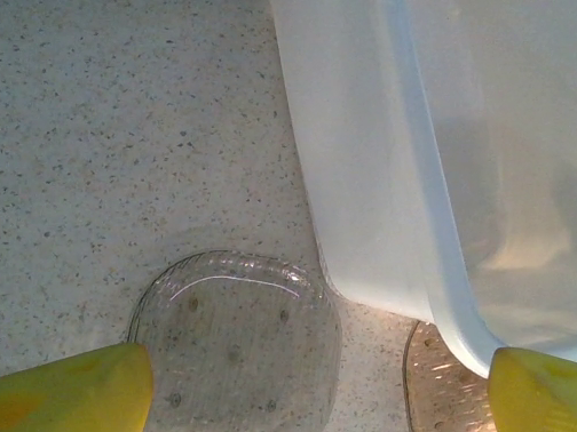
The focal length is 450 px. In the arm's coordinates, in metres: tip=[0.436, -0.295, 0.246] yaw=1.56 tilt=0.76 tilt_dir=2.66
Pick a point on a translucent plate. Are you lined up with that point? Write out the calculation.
Translucent plate: pixel (237, 328)
Going straight down, the gripper lands at: (187, 315)
Error right in the picture: about 0.034 m
Error up in the picture: about -0.010 m
Picture right, in the arm's axes = (cos(yaw), sin(yaw)) = (cos(1.56), sin(1.56)) = (0.011, 1.000)
Picture up, in the arm's axes = (-sin(yaw), cos(yaw)) = (-1.000, 0.011)
Move = error right * picture right + error up * picture up = 0.034 * (0.011, 1.000) + (-0.010) * (-1.000, 0.011) = (0.010, 0.034) m
Target = tip + move = (0.436, -0.295) + (0.010, 0.034) = (0.446, -0.261) m
Length of the move = sqrt(0.010^2 + 0.034^2) = 0.035 m
Lined up (within 0.02 m)? 0.035 >= 0.02, so no
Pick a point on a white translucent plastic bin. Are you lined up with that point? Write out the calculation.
White translucent plastic bin: pixel (520, 48)
Going straight down, the gripper lands at: (187, 315)
Error right in the picture: about 0.232 m
Error up in the picture: about 0.205 m
Picture right, in the arm's axes = (cos(yaw), sin(yaw)) = (cos(1.56), sin(1.56)) = (0.011, 1.000)
Picture up, in the arm's axes = (-sin(yaw), cos(yaw)) = (-1.000, 0.011)
Move = error right * picture right + error up * picture up = 0.232 * (0.011, 1.000) + 0.205 * (-1.000, 0.011) = (-0.202, 0.234) m
Target = tip + move = (0.436, -0.295) + (-0.202, 0.234) = (0.234, -0.061) m
Length of the move = sqrt((-0.202)^2 + 0.234^2) = 0.309 m
Lined up (within 0.02 m)? 0.309 >= 0.02, so no
